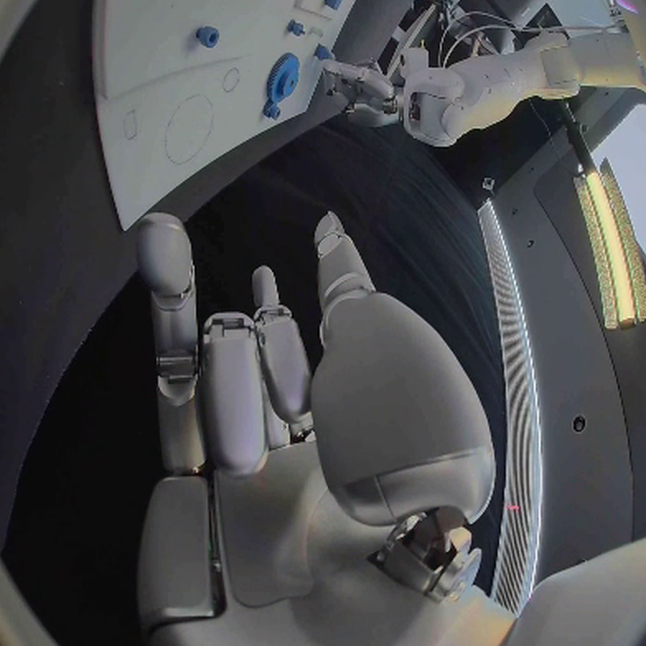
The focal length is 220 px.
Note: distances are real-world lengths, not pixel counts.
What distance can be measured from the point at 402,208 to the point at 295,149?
0.750 m

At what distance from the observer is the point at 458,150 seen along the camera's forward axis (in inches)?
90.34

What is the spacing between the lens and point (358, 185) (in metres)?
1.177

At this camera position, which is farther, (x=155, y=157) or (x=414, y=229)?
(x=414, y=229)

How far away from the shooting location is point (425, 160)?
2262 mm

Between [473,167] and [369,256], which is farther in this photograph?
[473,167]

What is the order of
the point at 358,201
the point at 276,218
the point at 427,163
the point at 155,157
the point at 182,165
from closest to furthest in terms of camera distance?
the point at 155,157 < the point at 182,165 < the point at 276,218 < the point at 358,201 < the point at 427,163

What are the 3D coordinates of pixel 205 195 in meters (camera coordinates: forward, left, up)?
(0.275, 0.172, 0.147)

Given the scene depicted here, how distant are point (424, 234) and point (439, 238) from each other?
0.215 meters

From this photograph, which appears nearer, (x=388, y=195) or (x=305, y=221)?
(x=305, y=221)

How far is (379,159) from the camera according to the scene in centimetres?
152.7

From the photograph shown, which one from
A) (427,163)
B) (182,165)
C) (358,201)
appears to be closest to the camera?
(182,165)

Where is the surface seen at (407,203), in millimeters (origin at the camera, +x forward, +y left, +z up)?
(1410, -600, 674)

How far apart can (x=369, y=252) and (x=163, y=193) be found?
0.884m

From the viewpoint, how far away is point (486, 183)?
2410 millimetres

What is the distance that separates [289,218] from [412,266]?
67.7 centimetres

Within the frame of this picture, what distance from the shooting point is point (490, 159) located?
2211mm

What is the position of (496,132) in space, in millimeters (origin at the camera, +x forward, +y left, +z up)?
(1959, -2312, 2005)

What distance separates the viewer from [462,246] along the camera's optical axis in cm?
165.6

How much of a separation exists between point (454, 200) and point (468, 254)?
2.857 ft

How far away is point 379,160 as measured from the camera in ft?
4.956

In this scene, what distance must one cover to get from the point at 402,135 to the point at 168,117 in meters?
2.920

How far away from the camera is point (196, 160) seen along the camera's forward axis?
8.14 inches
